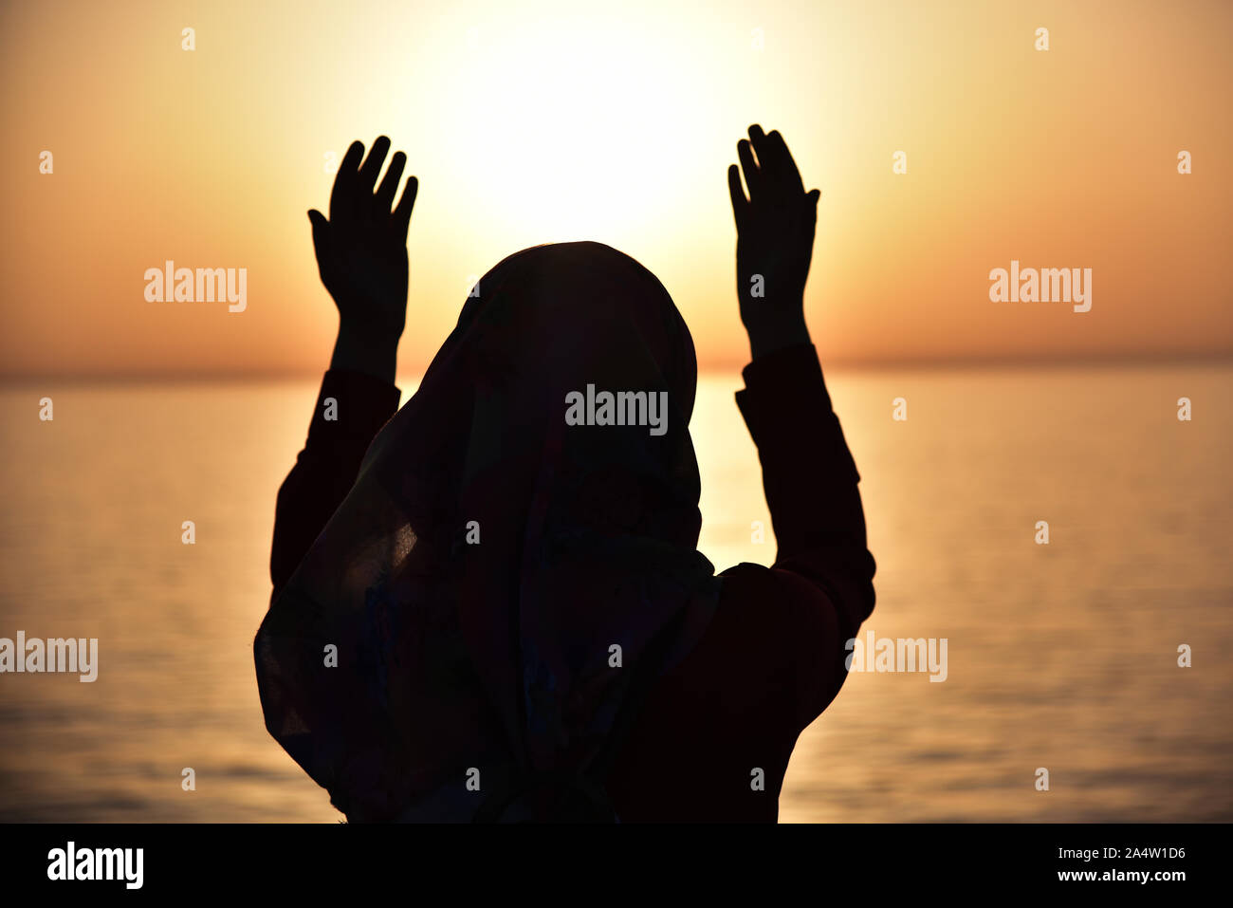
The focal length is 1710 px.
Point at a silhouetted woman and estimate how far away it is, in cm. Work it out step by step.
Pixel: (555, 535)
Edges: (467, 817), (752, 131)
Apparent size = √((752 − 467)² + (817 − 131)²) = 743 px
Physical size ≈ 69.0 cm
Distance = focal length × physical size ÷ apparent size = 1710 × 69.0 ÷ 743 = 158.8 cm
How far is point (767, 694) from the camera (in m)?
1.514
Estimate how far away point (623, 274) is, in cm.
165.3
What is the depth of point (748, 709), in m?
1.510
